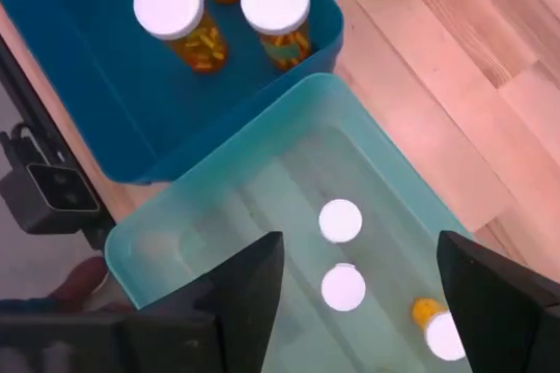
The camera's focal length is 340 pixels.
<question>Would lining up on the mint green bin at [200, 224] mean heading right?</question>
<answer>no</answer>
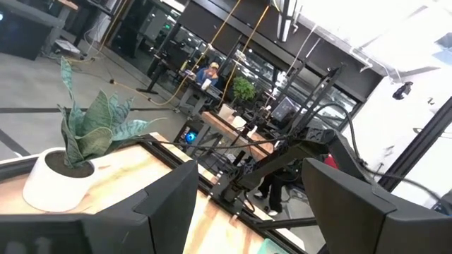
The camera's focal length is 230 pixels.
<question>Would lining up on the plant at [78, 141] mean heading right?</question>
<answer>no</answer>
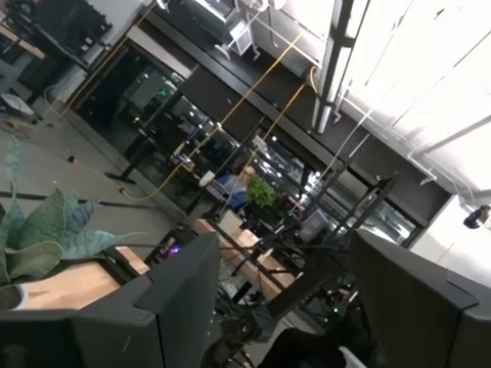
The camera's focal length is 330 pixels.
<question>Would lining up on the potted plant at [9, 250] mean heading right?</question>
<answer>no</answer>
